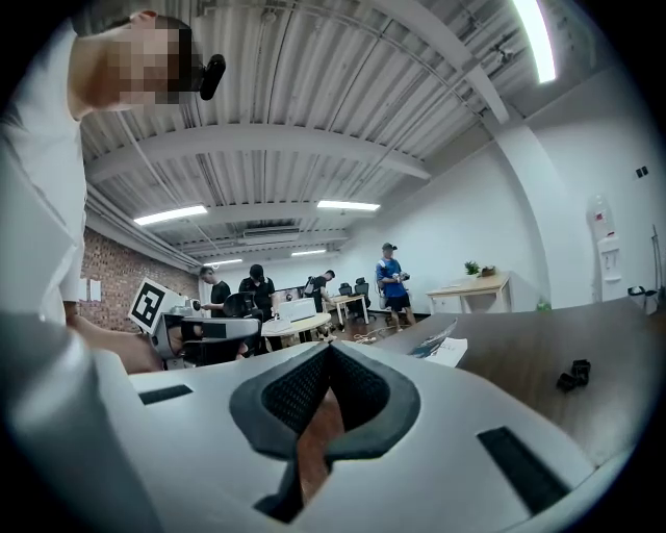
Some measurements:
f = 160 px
When the book @ x=450, y=353 and the spot at pixel x=369, y=138 are compared by camera distance, the farther is the spot at pixel x=369, y=138.
When the spot at pixel x=459, y=194 and the spot at pixel x=442, y=292 are compared by camera distance, the farther is the spot at pixel x=459, y=194.
When the spot at pixel x=421, y=248 and the spot at pixel x=271, y=254 are compared by camera distance, the farther is the spot at pixel x=271, y=254.
